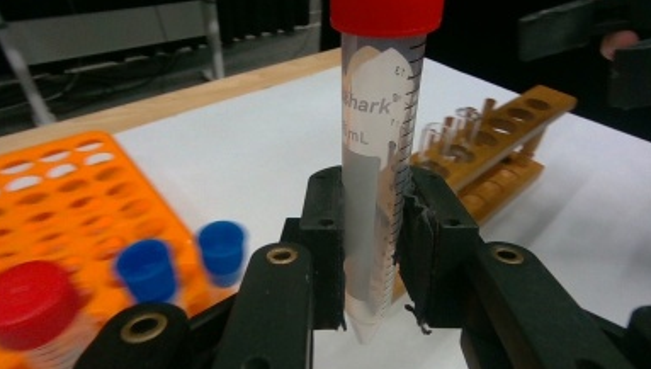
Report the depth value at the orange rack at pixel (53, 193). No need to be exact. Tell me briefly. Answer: Looks like 24 centimetres.
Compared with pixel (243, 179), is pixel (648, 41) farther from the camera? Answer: no
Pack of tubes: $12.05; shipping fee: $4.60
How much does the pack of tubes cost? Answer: The pack of tubes costs $12.05.
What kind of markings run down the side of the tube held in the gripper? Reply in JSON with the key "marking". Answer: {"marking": "black graduation lines"}
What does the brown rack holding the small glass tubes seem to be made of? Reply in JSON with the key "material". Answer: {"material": "wood"}
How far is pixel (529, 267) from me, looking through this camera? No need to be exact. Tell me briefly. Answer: It's 6 centimetres away.
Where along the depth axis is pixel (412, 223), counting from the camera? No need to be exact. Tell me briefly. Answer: Close to 8 centimetres.
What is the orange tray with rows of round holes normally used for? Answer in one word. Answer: Holding
